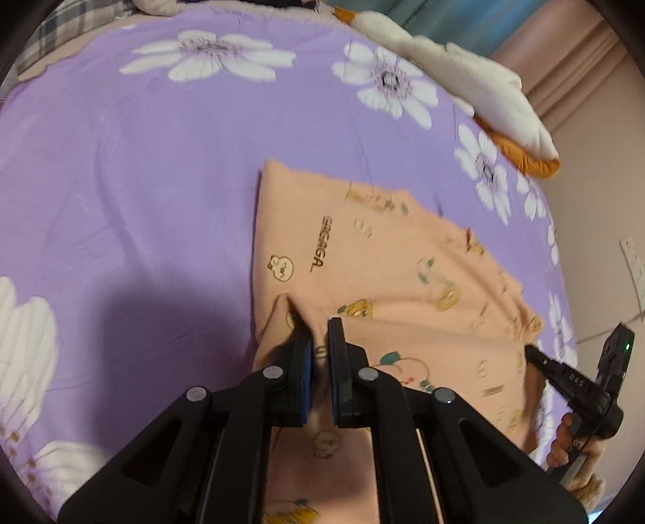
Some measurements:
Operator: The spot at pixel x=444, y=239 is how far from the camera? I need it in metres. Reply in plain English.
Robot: Maybe 0.227 meters.
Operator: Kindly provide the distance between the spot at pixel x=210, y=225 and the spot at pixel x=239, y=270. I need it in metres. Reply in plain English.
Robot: That's roughly 0.031 meters.
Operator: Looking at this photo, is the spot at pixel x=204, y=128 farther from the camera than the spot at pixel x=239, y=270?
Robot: Yes
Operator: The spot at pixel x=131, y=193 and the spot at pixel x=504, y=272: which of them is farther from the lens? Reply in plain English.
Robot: The spot at pixel x=504, y=272, by depth.
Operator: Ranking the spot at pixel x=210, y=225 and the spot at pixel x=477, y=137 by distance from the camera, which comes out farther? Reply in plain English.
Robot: The spot at pixel x=477, y=137 is more distant.
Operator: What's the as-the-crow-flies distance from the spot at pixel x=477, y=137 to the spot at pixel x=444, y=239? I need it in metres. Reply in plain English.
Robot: 0.440 meters
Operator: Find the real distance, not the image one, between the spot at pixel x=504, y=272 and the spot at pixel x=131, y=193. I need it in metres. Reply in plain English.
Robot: Straight line: 0.402 meters.
